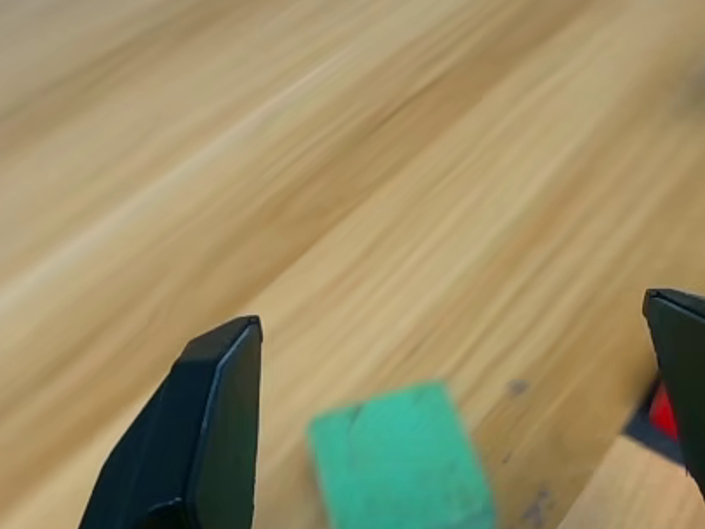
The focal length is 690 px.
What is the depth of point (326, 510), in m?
0.210
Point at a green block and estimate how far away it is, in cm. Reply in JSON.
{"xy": [401, 475], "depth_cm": 17.3}
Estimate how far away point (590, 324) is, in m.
0.247
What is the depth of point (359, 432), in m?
0.182
